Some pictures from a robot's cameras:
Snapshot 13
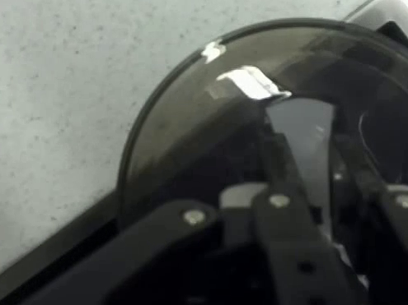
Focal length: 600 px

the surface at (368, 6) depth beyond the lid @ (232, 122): 57 millimeters
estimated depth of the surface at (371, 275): 135 millimeters
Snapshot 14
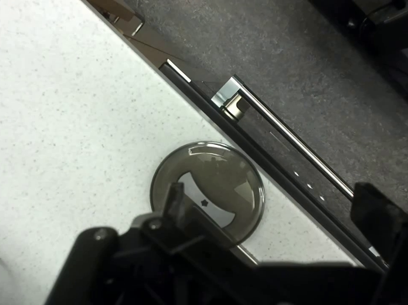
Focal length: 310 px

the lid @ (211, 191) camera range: 296 millimeters
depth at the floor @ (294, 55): 1052 millimeters
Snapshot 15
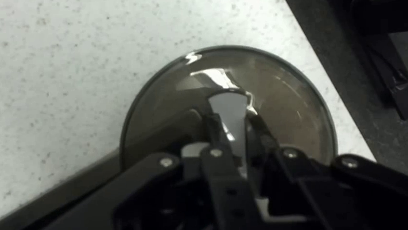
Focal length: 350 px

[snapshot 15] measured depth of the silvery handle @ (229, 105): 172 millimeters
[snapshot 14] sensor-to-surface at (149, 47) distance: 573 millimeters
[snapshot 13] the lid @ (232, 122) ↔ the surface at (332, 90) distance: 31 millimeters
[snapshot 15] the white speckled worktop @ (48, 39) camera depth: 178 millimeters
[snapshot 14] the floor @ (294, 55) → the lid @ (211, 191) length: 890 millimeters
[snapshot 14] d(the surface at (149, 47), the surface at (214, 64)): 546 millimeters
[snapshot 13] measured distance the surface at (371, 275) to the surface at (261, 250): 39 millimeters
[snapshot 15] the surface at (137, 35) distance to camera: 181 millimeters
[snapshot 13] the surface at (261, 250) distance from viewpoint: 108 millimeters
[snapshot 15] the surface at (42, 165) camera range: 189 millimeters
